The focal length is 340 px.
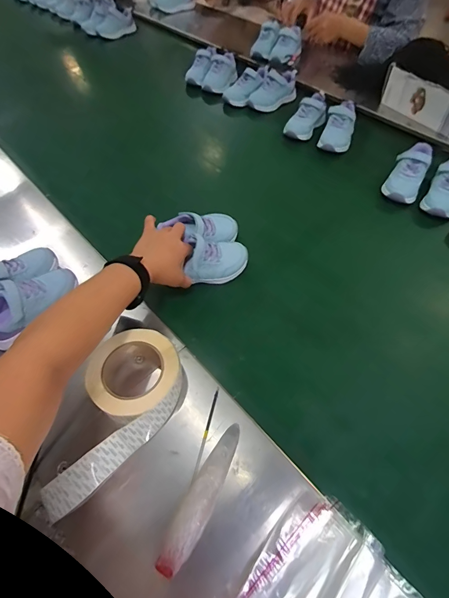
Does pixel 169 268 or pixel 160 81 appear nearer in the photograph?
pixel 169 268

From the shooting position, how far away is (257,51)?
104.8cm

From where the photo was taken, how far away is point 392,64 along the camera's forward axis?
824mm

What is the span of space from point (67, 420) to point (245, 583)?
30.3 cm

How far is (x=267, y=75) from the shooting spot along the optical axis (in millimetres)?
928

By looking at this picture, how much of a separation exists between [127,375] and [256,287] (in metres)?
0.247

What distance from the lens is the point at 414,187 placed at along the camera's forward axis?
0.689m

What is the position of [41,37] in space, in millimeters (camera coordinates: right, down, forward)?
(-688, -985, 1274)

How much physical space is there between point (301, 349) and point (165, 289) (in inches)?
9.80

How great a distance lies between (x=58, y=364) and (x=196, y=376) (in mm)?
204

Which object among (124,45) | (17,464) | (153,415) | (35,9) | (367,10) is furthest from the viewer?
(35,9)

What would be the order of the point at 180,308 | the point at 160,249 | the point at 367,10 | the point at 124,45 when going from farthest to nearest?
the point at 124,45, the point at 367,10, the point at 180,308, the point at 160,249

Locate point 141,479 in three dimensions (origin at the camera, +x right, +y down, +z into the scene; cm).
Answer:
(-9.9, 21.6, 40.5)

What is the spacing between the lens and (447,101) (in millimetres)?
763

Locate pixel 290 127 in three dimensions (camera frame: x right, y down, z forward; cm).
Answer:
(16.5, -42.6, 84.4)

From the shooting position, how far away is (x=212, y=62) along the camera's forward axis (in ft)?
3.307

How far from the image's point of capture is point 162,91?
1.476 meters

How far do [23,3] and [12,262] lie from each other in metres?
1.742

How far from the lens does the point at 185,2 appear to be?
136.1 centimetres

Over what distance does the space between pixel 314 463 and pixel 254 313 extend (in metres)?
0.223

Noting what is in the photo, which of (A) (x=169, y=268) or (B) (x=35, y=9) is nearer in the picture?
(A) (x=169, y=268)

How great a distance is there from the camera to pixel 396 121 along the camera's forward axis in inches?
34.92
